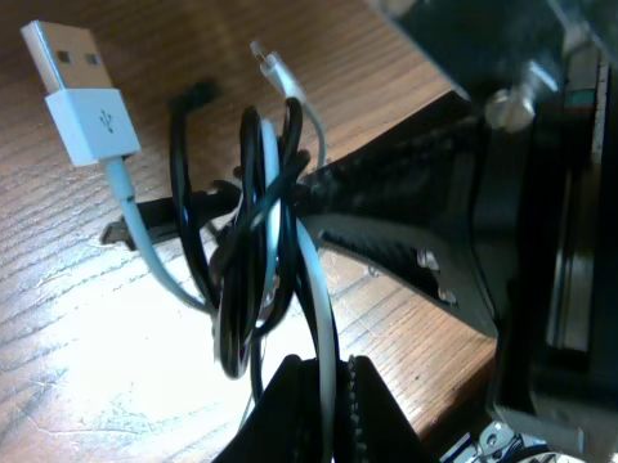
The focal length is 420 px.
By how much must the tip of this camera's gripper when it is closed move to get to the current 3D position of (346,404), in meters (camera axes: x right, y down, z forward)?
(0.003, -0.002, -0.018)

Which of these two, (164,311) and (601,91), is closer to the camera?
(601,91)

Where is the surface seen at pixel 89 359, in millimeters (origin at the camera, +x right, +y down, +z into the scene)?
(-96, 56, 187)

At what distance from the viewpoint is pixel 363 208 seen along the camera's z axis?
106 mm

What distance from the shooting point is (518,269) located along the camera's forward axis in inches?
3.09

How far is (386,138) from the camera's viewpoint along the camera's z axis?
113 millimetres

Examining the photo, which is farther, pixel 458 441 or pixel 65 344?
pixel 458 441

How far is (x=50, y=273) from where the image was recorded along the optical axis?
172mm

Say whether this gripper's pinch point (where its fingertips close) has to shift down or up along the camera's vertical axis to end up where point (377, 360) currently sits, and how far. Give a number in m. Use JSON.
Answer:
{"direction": "down", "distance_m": 0.048}

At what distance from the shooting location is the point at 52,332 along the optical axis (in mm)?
178

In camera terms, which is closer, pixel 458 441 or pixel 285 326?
pixel 285 326

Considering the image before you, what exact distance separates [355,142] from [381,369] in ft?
0.48

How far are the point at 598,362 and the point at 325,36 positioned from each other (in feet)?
0.58

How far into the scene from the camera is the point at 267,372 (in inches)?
9.01

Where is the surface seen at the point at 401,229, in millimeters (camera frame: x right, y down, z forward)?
(22, 0, 98)

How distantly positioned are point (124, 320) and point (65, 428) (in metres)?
0.06

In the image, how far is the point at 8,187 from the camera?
0.16 m

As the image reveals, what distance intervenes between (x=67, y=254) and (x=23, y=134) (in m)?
0.05

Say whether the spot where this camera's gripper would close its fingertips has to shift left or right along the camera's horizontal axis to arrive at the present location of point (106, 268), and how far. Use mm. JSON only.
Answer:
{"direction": "left", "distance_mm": 89}

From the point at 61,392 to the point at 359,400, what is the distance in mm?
168

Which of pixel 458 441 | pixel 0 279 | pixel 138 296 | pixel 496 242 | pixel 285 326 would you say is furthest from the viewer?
pixel 458 441

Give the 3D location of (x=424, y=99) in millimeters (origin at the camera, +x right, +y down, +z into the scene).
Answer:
(64, -73, 229)

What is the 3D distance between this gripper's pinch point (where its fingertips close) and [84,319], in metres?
0.13

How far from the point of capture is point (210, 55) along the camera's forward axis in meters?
0.18

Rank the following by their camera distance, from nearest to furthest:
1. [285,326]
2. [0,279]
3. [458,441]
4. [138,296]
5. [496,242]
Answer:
1. [496,242]
2. [0,279]
3. [138,296]
4. [285,326]
5. [458,441]

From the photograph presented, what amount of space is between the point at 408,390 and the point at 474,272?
0.22m

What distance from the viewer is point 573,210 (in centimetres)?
7.5
